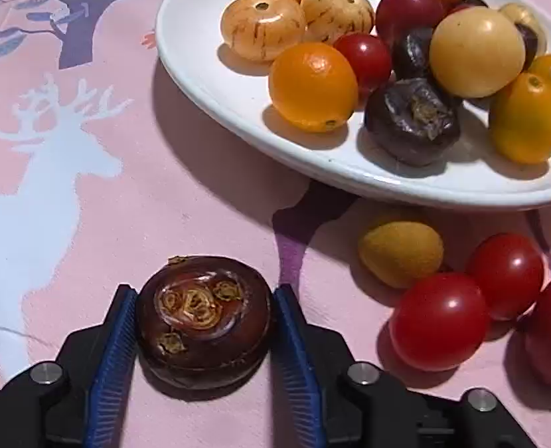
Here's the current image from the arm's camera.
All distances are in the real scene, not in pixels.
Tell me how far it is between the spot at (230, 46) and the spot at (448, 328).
0.160 m
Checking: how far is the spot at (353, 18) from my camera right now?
0.189 m
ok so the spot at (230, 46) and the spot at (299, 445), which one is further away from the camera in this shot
The spot at (230, 46)
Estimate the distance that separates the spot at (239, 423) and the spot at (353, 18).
0.187 m
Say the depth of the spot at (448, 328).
0.105 m
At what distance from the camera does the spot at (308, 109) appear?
0.151 m
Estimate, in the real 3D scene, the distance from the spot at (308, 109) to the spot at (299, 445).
0.116 m
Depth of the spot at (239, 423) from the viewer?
0.110 m
